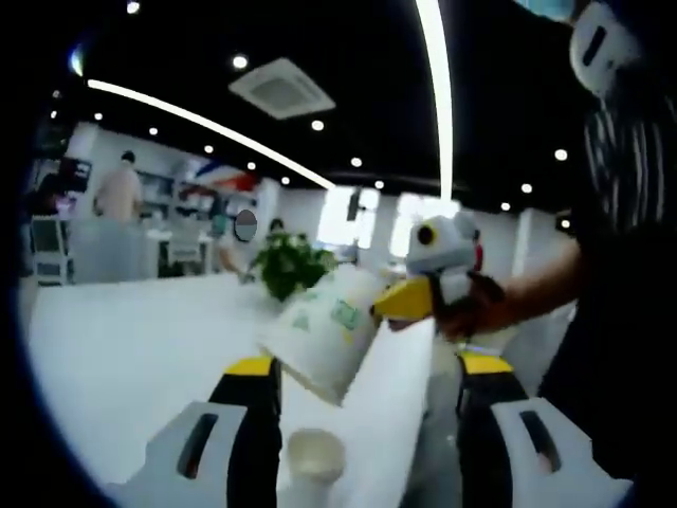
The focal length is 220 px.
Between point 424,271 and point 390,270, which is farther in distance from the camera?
point 390,270

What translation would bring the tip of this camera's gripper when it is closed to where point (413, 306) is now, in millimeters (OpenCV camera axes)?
(37, -20, 23)

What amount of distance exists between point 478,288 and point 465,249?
1.92 inches

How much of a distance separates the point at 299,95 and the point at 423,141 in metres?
2.253

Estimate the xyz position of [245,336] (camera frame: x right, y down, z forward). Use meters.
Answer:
(-0.350, 0.226, 0.587)

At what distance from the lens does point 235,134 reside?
3055 millimetres

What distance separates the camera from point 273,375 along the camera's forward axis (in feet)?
0.277

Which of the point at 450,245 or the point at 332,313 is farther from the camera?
the point at 450,245

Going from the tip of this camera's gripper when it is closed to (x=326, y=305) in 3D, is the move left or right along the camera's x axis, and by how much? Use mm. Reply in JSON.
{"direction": "left", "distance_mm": 19}

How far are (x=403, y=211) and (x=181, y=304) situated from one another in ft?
17.313

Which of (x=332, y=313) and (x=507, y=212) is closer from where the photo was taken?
(x=332, y=313)

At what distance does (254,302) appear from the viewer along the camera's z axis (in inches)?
34.87

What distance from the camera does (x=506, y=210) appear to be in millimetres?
4667

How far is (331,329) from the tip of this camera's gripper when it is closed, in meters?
0.019

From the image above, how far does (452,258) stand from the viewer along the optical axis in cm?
23.2

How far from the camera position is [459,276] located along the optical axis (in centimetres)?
17.9

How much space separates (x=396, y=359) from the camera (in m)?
0.651

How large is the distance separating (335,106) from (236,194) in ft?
13.947

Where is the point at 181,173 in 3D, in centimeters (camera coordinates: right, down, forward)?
(-404.1, -195.5, 353.2)

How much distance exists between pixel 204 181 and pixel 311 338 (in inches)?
228.54

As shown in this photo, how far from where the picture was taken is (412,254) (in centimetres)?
26.6

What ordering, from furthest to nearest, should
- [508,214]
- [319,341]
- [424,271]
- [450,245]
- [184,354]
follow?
[508,214], [184,354], [424,271], [450,245], [319,341]

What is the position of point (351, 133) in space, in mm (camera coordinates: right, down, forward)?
(-184, -2184, 3454)

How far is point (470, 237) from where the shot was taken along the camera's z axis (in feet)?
0.808

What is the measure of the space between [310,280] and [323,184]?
5535mm

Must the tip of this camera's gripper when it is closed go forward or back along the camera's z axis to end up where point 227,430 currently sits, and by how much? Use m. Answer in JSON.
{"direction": "back", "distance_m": 0.079}

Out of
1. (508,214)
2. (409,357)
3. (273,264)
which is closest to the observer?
(409,357)
